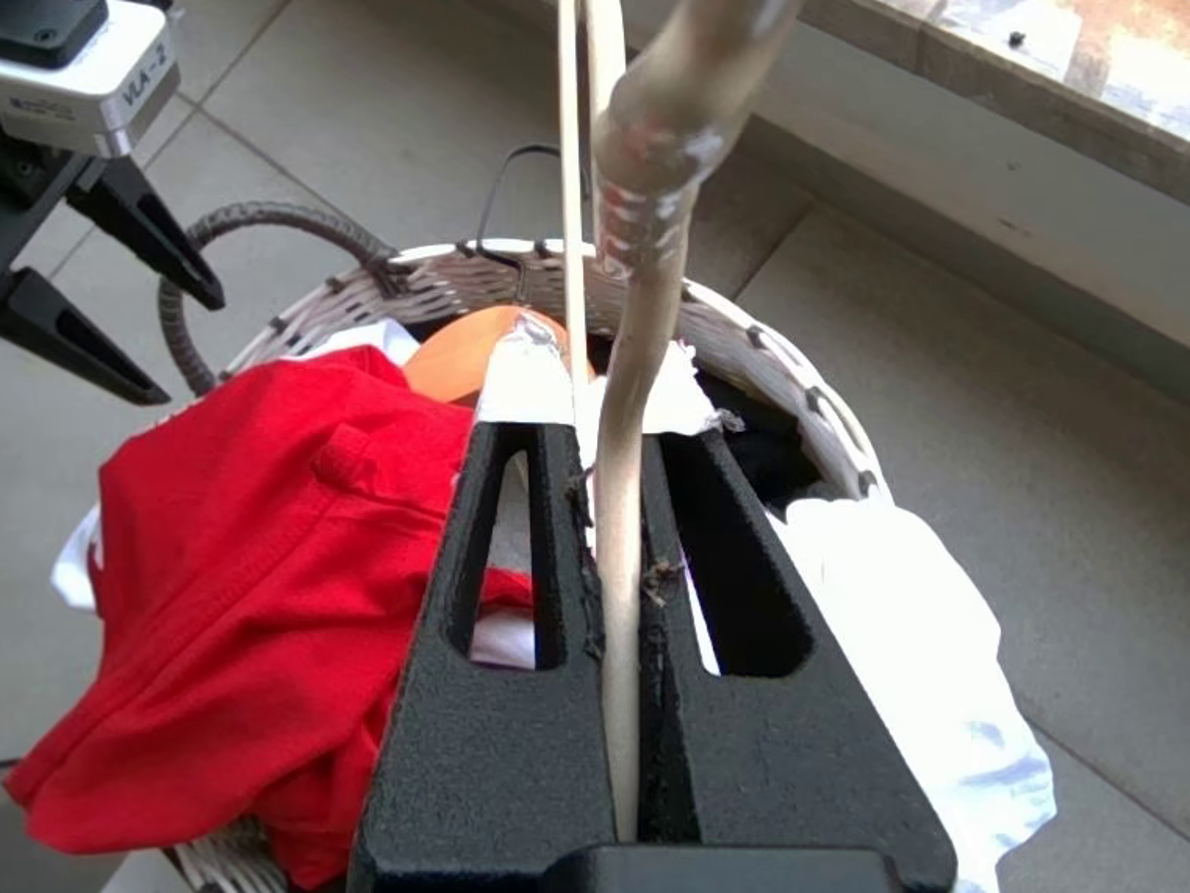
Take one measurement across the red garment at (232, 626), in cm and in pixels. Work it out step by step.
True span ≈ 19.5 cm
Endpoints: (170, 844), (309, 361)
Span in the image = √((309 - 170)² + (844 - 361)²) = 503 px
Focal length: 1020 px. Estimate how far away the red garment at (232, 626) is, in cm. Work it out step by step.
Distance = focal length · true span / span in the image = 1020 · 19.5 / 503 = 39.5 cm
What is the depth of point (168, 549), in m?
0.394
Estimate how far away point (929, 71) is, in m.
0.544
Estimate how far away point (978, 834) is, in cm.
34.4
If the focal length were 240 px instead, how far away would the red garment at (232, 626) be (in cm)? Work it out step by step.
Distance = focal length · true span / span in the image = 240 · 19.5 / 503 = 9.3 cm
